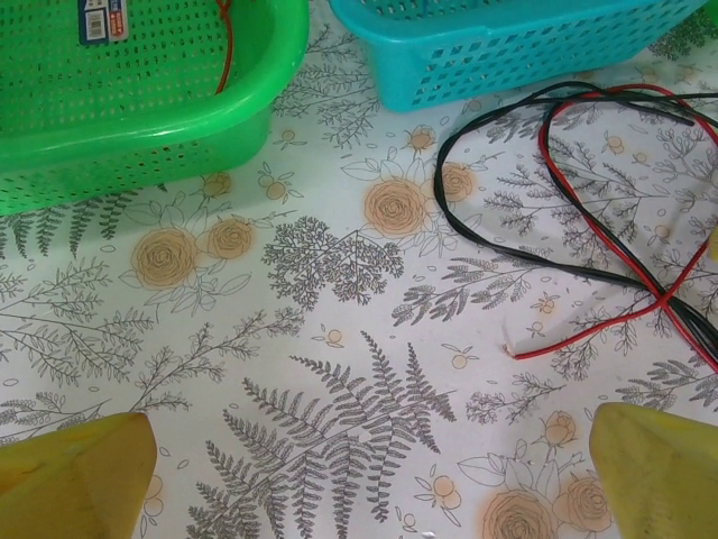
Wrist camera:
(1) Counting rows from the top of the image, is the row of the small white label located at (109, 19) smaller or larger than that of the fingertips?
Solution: Smaller
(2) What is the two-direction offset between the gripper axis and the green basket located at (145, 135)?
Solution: Left by 9.5 centimeters; up by 4.3 centimeters
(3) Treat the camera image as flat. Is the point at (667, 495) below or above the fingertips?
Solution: Below
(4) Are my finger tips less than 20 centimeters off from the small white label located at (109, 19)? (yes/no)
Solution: No
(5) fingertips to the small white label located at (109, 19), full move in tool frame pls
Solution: Left by 18.9 centimeters; up by 9.9 centimeters; forward by 29.6 centimeters
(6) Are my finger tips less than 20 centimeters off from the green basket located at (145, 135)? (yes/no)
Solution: Yes
